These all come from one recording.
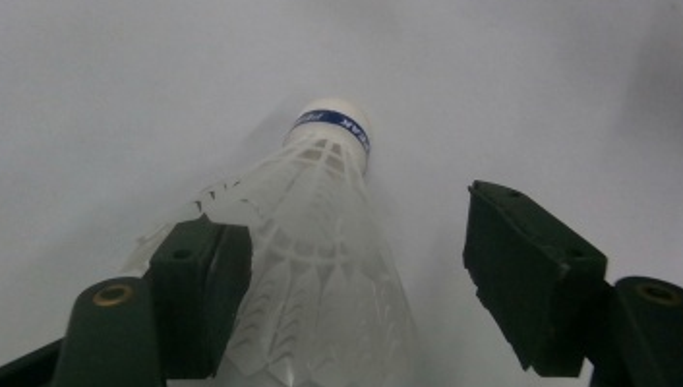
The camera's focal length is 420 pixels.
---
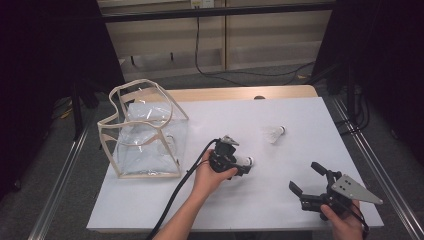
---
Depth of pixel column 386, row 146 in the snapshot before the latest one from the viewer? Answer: Around 6.2 inches.
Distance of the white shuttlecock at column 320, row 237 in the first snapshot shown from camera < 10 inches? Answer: Yes
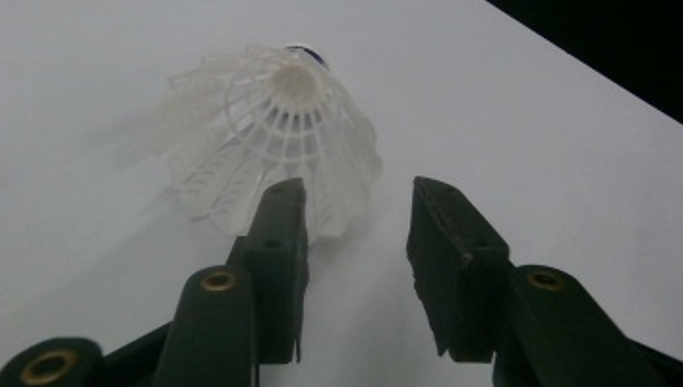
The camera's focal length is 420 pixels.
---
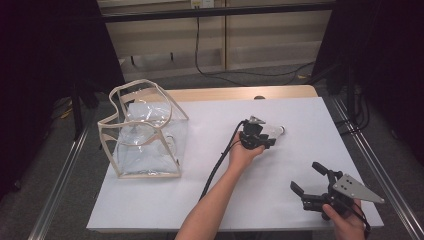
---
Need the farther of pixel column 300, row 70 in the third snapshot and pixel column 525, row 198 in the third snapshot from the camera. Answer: Pixel column 525, row 198 in the third snapshot, by depth.
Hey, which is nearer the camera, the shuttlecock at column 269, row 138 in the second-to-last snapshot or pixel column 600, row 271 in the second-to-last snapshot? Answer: Should be the shuttlecock at column 269, row 138 in the second-to-last snapshot.
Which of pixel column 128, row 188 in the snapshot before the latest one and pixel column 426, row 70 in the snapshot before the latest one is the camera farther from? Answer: Pixel column 426, row 70 in the snapshot before the latest one is more distant.
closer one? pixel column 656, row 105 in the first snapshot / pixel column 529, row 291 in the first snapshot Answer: The closer one is pixel column 529, row 291 in the first snapshot.
